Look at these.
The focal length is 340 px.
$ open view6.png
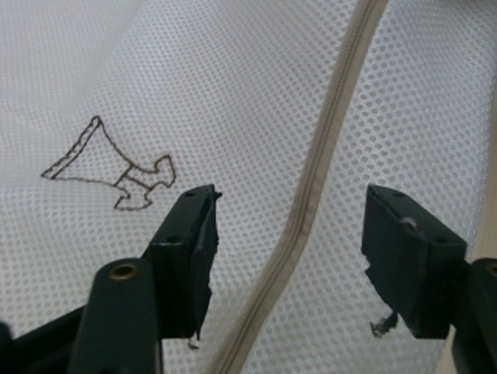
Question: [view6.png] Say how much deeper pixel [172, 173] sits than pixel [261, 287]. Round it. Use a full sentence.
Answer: The depth of pixel [172, 173] exceeds that of pixel [261, 287] by 4 centimeters.

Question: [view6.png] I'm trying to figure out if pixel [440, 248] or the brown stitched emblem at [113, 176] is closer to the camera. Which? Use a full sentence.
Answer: Between pixel [440, 248] and the brown stitched emblem at [113, 176], the one closer to the camera is pixel [440, 248].

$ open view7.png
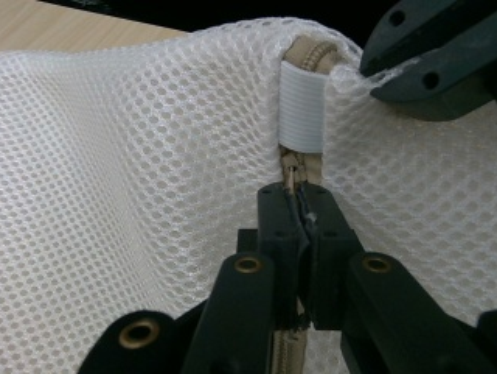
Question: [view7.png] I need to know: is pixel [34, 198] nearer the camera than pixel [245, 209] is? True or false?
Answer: false

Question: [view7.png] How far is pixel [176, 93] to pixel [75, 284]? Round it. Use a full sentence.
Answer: The 3D distance between pixel [176, 93] and pixel [75, 284] comes to 10 centimeters.

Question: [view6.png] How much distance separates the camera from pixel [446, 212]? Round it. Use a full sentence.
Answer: Pixel [446, 212] lies at roughly 14 centimeters from the camera.

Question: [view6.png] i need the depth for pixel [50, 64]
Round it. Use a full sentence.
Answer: The camera is separated from pixel [50, 64] by 27 centimeters.

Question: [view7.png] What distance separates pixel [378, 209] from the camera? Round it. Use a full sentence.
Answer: The z-distance from the camera to pixel [378, 209] is 10 centimeters.

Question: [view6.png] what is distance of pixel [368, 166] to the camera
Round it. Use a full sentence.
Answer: Looking through the camera, pixel [368, 166] is about 15 centimeters away.

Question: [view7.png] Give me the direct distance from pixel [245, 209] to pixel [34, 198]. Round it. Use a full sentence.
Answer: As the crow flies, pixel [245, 209] to pixel [34, 198] is 12 centimeters.

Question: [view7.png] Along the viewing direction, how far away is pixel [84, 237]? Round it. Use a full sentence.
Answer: The range from the camera to pixel [84, 237] is 17 centimeters.

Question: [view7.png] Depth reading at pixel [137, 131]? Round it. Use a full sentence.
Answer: Pixel [137, 131] is at a depth of 14 centimeters.

